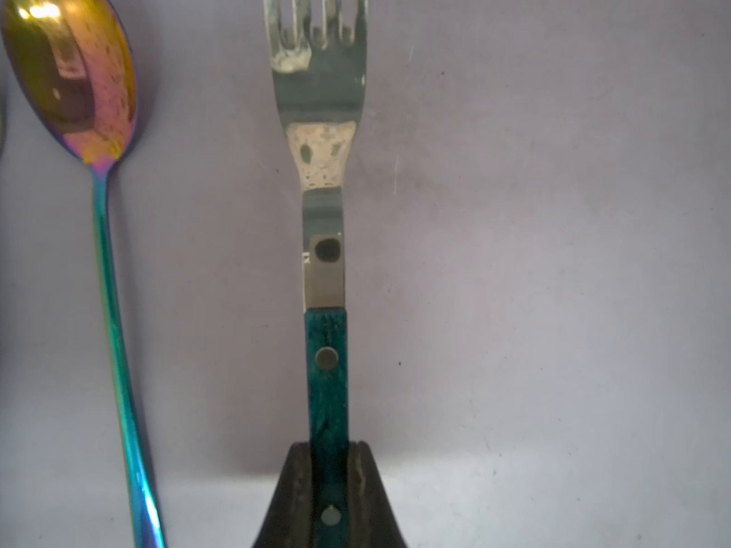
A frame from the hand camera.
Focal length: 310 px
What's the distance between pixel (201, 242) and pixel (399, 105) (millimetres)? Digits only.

87

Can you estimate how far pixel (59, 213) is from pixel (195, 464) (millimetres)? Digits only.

98

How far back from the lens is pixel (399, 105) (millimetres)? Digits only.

117

